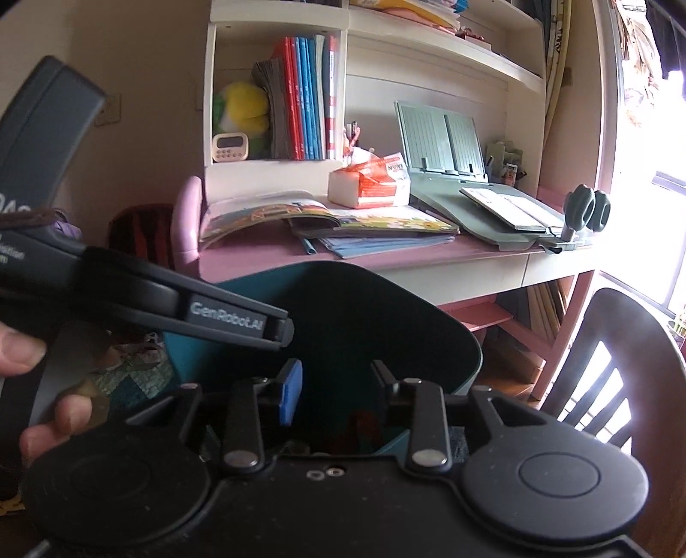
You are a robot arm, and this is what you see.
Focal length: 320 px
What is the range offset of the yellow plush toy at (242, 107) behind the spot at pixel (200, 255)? About 221mm.
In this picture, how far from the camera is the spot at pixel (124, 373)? About 653mm.
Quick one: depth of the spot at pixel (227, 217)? About 451mm.
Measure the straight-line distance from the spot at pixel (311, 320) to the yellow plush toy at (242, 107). About 520mm.
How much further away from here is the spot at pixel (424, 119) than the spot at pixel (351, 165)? About 260mm.
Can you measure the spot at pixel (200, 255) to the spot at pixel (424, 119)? About 745mm.
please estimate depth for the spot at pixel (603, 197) About 432mm.
